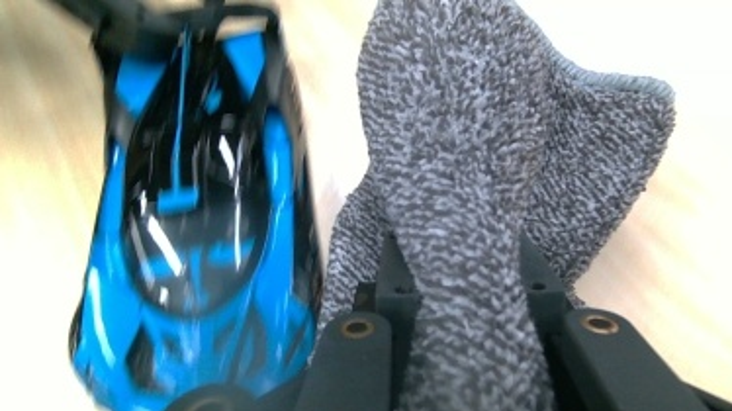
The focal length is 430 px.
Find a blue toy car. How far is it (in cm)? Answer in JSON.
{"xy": [194, 318], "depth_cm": 11.6}
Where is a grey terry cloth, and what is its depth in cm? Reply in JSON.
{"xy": [517, 139], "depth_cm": 8.0}
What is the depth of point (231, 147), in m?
0.134
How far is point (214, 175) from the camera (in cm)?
13.1
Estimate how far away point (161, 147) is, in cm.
13.3
